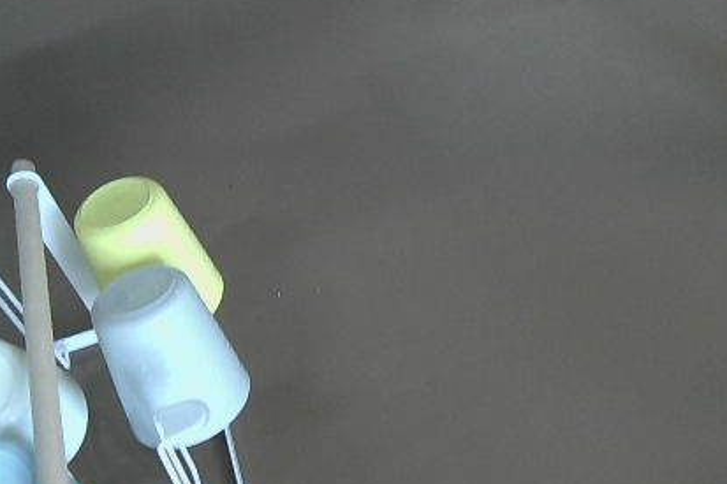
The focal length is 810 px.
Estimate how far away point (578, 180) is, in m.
0.65
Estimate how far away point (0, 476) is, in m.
0.40
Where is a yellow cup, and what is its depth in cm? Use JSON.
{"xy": [132, 227], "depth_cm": 45.7}
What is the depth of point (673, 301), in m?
0.57
